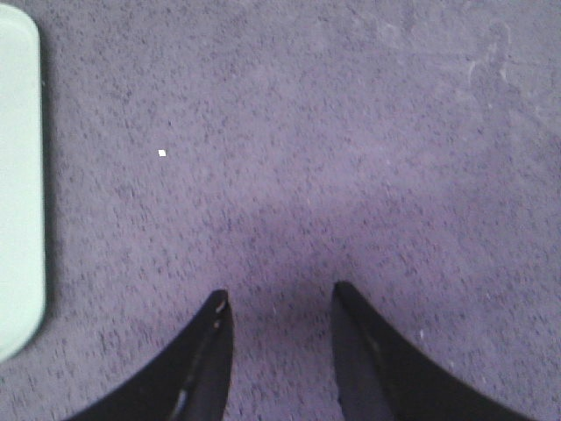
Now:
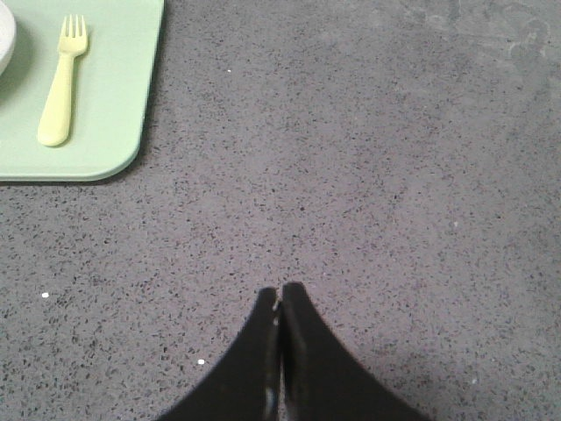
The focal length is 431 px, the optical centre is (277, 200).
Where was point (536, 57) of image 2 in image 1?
[497, 81]
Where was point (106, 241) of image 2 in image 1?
out of view
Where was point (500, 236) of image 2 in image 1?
[466, 346]
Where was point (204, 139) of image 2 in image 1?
[129, 264]
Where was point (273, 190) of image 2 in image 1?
hidden
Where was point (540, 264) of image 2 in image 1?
[503, 374]
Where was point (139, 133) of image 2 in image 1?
[42, 281]
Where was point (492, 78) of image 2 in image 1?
[451, 120]
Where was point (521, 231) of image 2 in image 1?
[486, 336]
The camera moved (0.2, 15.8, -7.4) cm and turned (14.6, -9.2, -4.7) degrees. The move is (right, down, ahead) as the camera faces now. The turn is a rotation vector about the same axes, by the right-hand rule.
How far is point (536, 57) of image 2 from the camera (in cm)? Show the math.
Same point in image 1: (497, 81)
Lens distortion: small
Without the rotation = (497, 81) rotated by (-14.6, 9.2, 4.7) degrees = (589, 210)
Disparity in y = 210 - 57 = 153 px
Pixels from centre = 210 - 200 = 10 px
Depth = (focal length · move down - pixels from centre · move ahead) / disparity = (431 · 15.8 - 10 · (-7.4)) / 153 = (6809.8 - (-74)) / 153 = 6883.8 / 153 = 45.0 cm
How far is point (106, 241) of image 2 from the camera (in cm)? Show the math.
Same point in image 1: out of view, so can't triangulate
Estimated depth ≈ 29.2 cm
